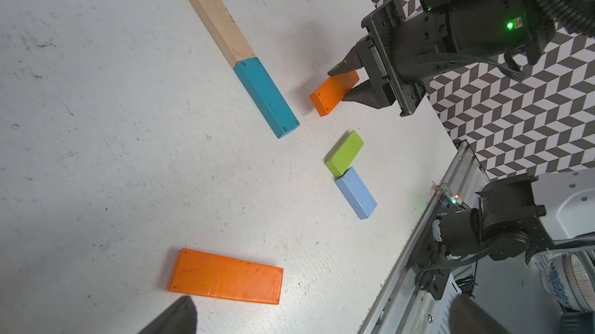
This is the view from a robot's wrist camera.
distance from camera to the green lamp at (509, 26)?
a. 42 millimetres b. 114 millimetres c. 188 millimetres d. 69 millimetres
c
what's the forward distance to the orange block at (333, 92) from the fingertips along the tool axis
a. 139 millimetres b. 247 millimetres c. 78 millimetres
b
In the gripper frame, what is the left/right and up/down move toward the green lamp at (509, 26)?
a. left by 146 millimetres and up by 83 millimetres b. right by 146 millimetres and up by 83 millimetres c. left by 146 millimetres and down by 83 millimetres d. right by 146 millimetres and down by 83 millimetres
b
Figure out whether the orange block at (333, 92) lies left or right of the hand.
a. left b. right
b
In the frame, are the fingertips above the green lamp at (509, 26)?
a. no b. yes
a
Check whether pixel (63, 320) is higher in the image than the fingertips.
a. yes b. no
b
